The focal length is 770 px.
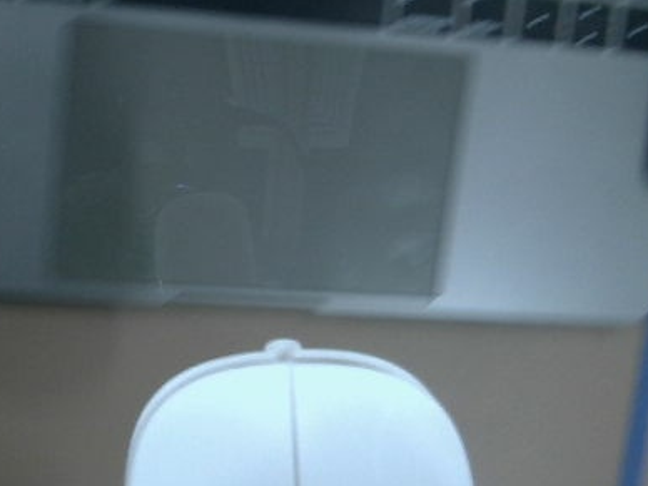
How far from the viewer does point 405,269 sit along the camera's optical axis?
266mm

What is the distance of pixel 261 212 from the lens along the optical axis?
25.4 centimetres

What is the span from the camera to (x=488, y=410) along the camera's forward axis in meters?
0.280

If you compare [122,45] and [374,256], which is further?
[374,256]

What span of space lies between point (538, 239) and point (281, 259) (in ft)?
0.288

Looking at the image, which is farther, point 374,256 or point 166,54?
point 374,256

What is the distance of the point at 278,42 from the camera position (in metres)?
0.244

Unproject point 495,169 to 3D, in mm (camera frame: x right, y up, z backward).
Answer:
(56, 24, -264)

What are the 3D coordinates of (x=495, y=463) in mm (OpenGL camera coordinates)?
(61, -79, -285)

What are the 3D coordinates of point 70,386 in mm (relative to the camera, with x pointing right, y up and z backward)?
(-84, -48, -251)

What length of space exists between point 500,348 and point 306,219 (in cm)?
8.3

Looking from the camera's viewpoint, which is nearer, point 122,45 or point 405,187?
point 122,45

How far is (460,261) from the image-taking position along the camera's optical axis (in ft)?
0.880

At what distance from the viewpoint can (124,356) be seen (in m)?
0.254

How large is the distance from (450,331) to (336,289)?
43 mm

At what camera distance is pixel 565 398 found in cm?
28.5

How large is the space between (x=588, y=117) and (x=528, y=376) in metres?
0.091

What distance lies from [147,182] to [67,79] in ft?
0.132

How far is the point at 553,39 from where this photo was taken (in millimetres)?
261

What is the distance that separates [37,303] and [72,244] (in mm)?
23

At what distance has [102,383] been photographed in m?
0.254
